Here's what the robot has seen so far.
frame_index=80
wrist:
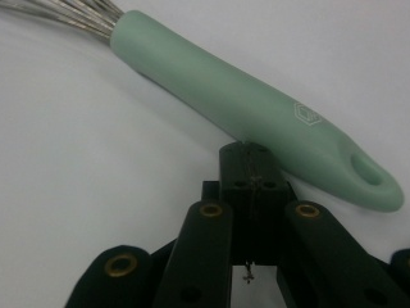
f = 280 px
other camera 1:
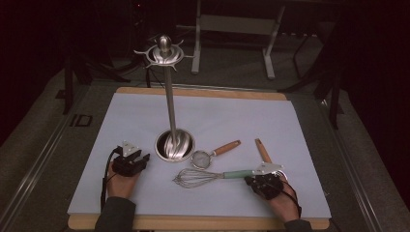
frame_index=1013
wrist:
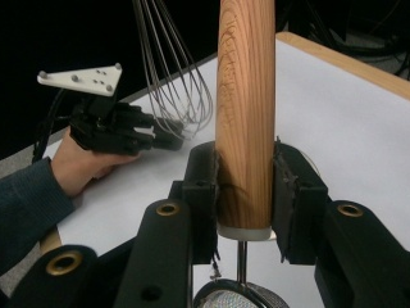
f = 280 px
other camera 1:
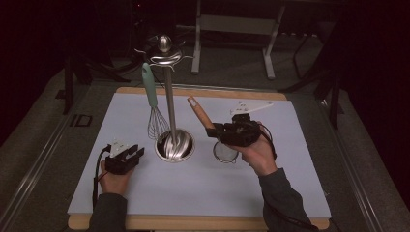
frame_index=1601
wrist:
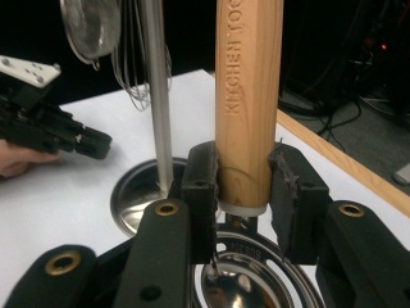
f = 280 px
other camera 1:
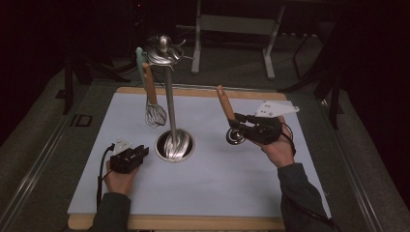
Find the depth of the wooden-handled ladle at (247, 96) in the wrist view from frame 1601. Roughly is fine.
9 centimetres.
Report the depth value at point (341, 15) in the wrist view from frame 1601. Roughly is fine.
Its depth is about 127 centimetres.
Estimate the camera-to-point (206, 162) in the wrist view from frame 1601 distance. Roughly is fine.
That's 9 centimetres.
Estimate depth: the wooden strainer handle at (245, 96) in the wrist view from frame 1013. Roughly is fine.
The camera is 9 centimetres from the wooden strainer handle at (245, 96) in the wrist view from frame 1013.
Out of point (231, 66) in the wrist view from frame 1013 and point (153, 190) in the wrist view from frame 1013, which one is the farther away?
Point (153, 190) in the wrist view from frame 1013 is further.
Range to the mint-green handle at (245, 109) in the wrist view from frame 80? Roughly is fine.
It's about 9 centimetres away.
